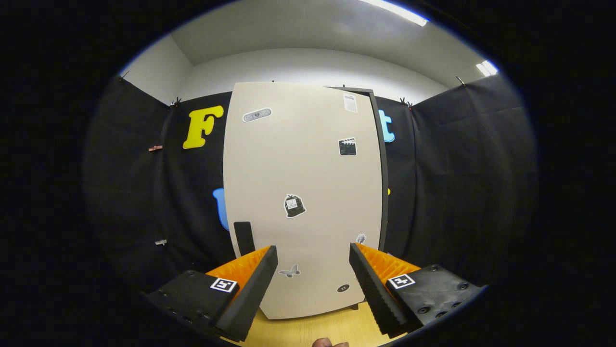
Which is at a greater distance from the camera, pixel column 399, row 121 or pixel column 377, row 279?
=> pixel column 399, row 121
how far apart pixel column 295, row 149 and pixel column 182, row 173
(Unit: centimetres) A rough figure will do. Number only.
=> 90
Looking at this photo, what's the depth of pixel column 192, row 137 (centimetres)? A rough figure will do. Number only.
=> 77
